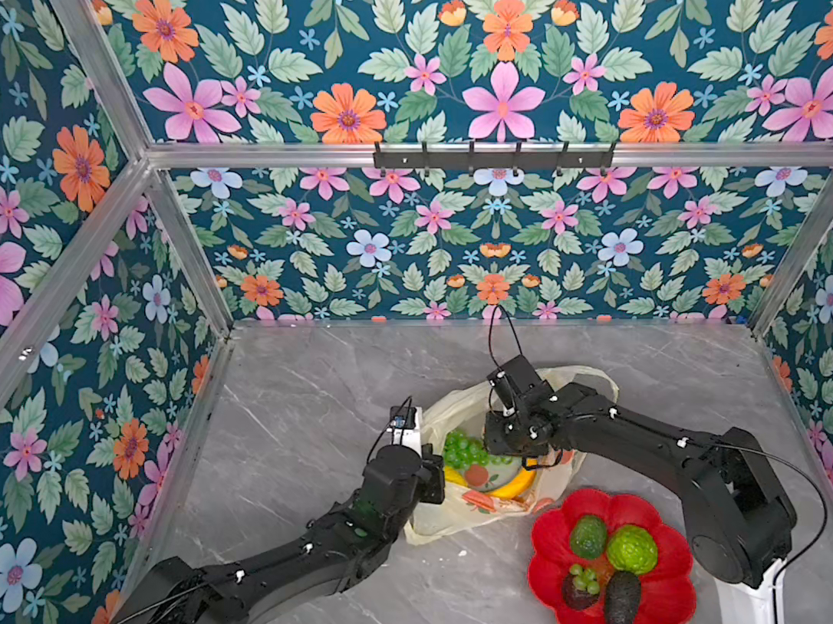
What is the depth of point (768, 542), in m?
0.539
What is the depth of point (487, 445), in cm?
86.9
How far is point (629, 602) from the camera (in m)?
0.812
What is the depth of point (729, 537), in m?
0.522
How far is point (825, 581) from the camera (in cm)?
88.6
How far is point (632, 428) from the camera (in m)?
0.624
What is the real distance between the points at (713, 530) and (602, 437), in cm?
15.9
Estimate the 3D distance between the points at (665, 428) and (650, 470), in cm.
4.9
